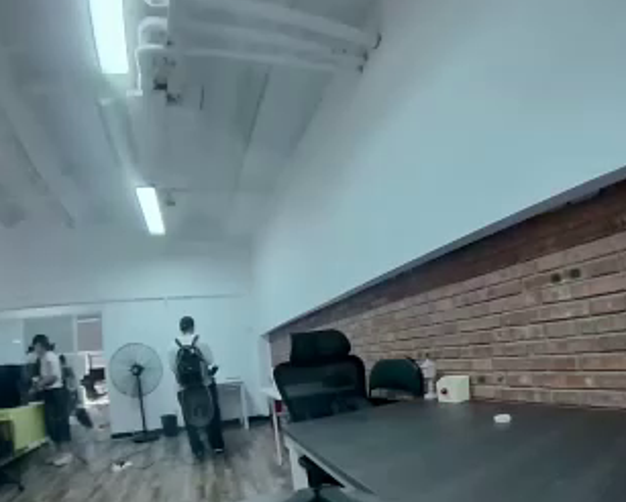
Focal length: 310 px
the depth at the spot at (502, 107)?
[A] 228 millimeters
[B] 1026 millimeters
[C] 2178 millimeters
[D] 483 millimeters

[B]

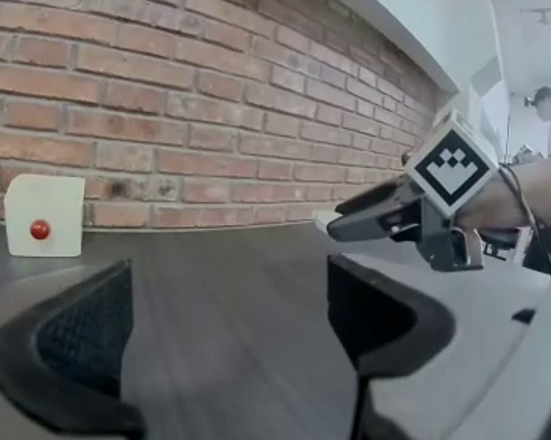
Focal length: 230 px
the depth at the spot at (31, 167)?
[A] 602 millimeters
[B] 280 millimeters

[B]

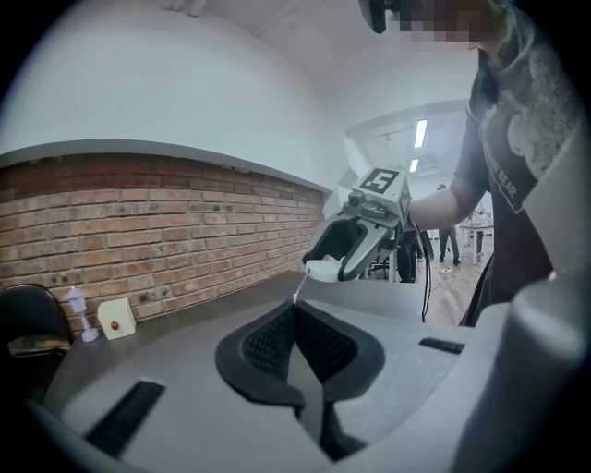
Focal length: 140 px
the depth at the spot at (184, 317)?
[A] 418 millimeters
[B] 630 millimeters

[A]

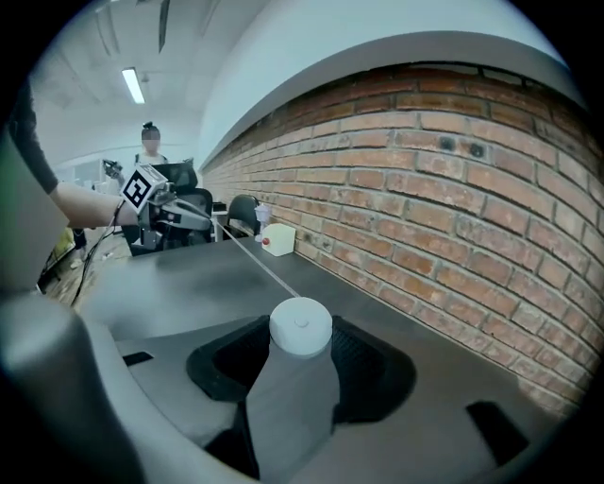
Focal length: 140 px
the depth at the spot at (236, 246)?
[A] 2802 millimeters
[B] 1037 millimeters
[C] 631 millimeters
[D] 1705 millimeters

[C]

